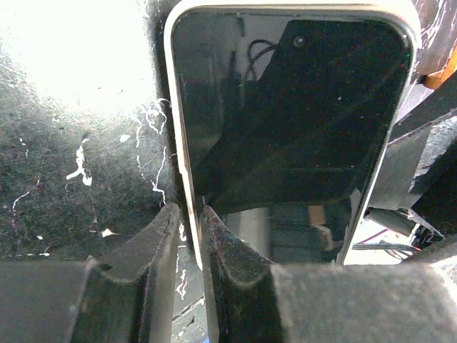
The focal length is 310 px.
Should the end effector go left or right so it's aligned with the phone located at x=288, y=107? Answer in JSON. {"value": "right"}
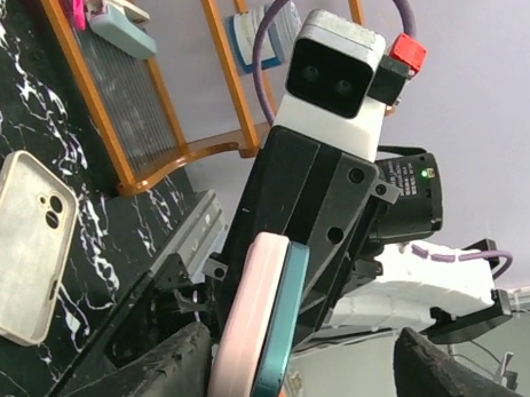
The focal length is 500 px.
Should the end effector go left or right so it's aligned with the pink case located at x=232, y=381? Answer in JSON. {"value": "left"}
